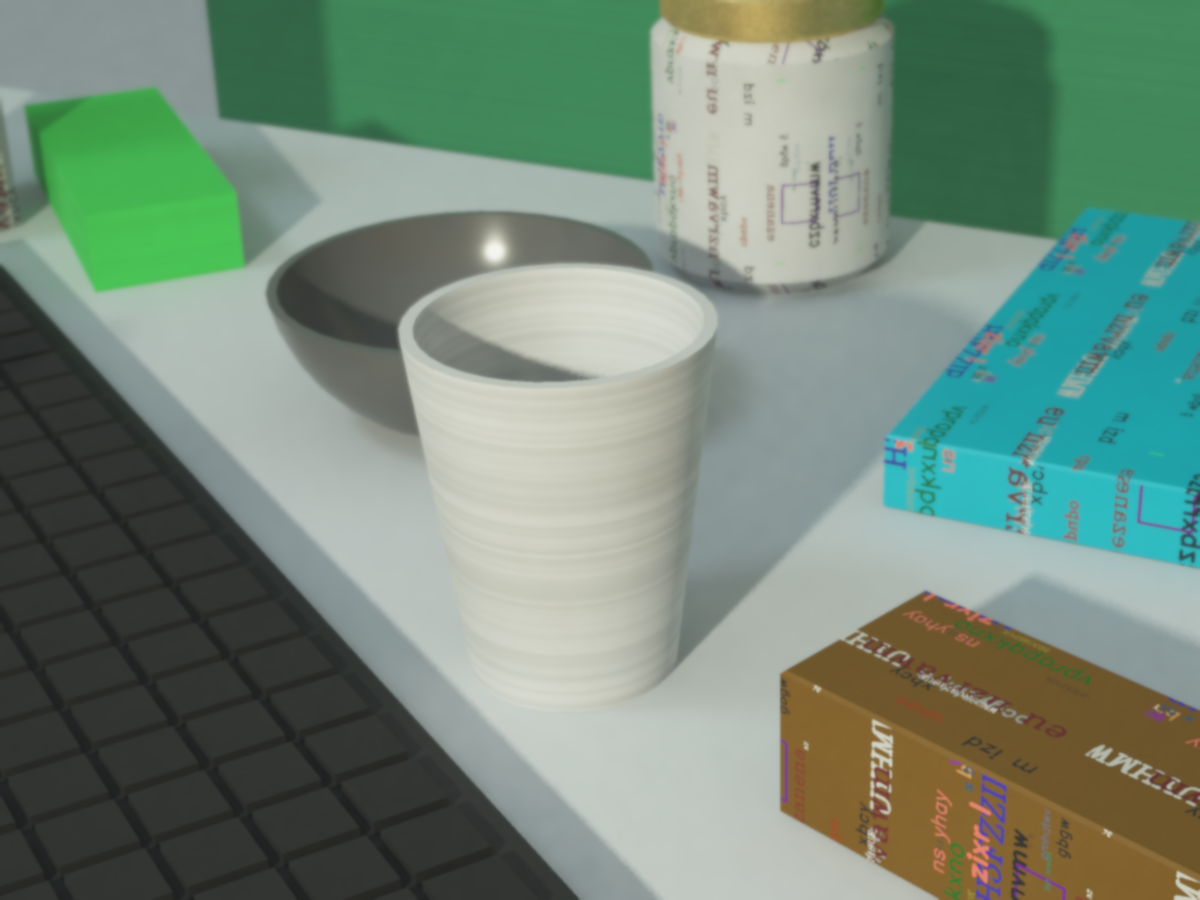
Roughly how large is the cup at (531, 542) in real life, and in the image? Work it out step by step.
Actual size ≈ 10.1 cm
Edges: (512, 702), (565, 264)
Apparent size = √((565 - 512)² + (702 - 264)²) = 441 px
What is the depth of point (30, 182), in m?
0.831
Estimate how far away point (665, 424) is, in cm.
45.8
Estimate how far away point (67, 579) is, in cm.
52.3
